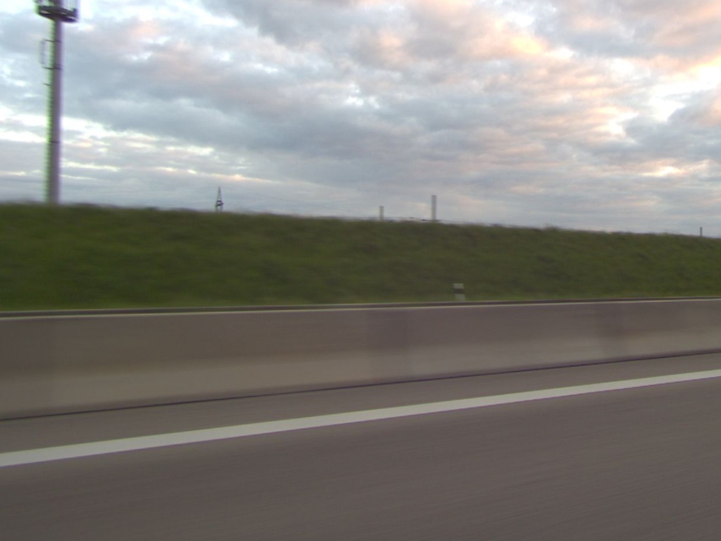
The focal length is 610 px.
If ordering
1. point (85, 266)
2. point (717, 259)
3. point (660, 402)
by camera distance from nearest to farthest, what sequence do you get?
point (660, 402), point (85, 266), point (717, 259)

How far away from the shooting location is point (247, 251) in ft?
99.7

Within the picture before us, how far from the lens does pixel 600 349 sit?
8.26 m

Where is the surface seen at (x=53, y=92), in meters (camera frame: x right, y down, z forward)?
(-33.71, -19.16, 74.66)

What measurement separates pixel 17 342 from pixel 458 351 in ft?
14.6

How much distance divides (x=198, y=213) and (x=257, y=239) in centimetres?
337

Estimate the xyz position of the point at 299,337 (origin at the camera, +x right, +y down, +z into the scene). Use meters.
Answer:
(-0.62, 0.68, 6.78)

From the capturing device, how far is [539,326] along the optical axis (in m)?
8.02

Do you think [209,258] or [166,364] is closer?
[166,364]

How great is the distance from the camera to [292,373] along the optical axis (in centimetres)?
672

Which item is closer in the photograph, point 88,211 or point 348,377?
point 348,377

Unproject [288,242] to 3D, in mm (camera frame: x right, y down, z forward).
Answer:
(-3526, -1374, 32030)

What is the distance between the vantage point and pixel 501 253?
36.2 m

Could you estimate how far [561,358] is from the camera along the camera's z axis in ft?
26.1

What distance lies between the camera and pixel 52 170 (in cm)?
7466

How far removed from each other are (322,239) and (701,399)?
27.6 meters

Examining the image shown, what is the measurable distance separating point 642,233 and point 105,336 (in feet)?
149

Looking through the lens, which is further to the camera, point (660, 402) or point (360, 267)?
point (360, 267)

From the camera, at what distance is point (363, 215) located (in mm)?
36265

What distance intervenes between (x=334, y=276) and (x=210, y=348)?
2356 cm

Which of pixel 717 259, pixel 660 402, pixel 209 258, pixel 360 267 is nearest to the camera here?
pixel 660 402

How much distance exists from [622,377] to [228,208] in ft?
97.6

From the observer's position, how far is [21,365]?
590cm
